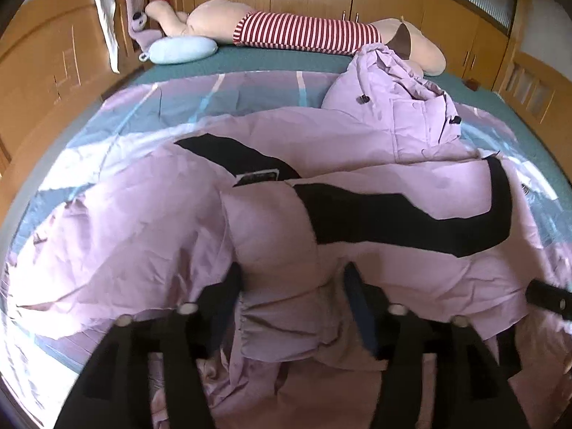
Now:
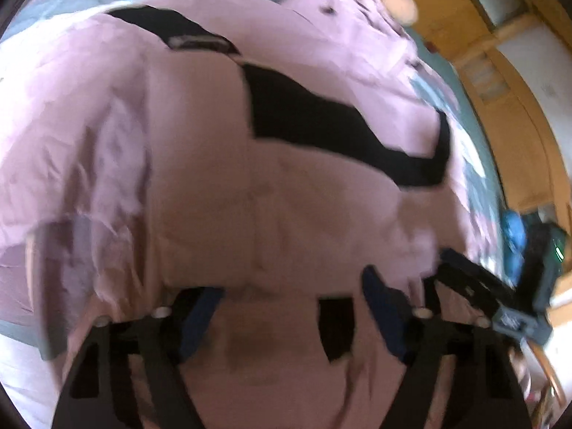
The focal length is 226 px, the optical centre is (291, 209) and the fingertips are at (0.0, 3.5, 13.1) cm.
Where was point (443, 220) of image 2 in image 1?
[520, 270]
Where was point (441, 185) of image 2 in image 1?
[510, 237]
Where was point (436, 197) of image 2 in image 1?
[507, 251]
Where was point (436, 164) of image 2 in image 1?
[501, 215]
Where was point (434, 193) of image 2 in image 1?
[504, 248]
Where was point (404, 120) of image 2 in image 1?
[456, 185]
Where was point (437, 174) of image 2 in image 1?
[502, 227]
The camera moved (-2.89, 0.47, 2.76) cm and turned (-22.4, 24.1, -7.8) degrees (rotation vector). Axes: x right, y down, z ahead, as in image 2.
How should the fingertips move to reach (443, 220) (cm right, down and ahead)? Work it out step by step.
Match in image 1: (520, 270)
Lens distortion: too large to triangulate
Depth ≈ 24.8 cm
Right of the camera ≈ 19.9 cm
Down from the camera ≈ 1.4 cm
From the fingertips = (right, down, depth) - fingertips = (19.9, 1.4, 24.8) - (0.0, 3.5, 13.1) = (19.9, -2.1, 11.7) cm
If I closed now, would that point be between the fingertips? no
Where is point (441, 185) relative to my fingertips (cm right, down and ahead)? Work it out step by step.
Match in image 1: (510, 237)
Lens distortion: too large to triangulate
Depth ≈ 26.5 cm
Right of the camera ≈ 21.0 cm
Down from the camera ≈ -3.4 cm
From the fingertips = (right, down, depth) - fingertips = (21.0, -3.4, 26.5) - (0.0, 3.5, 13.1) = (21.0, -6.9, 13.4) cm
If I closed now, would that point be between the fingertips? no
